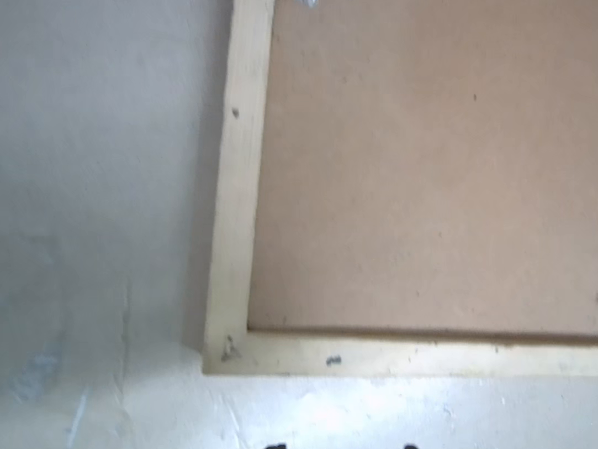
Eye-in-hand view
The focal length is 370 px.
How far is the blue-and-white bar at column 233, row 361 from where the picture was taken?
I can't tell, because I don't see any blue-and-white bar.
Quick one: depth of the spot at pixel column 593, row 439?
Somewhere near 18.2 centimeters.
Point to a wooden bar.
column 463, row 356
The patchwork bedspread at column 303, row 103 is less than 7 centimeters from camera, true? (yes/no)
I don't see a patchwork bedspread.
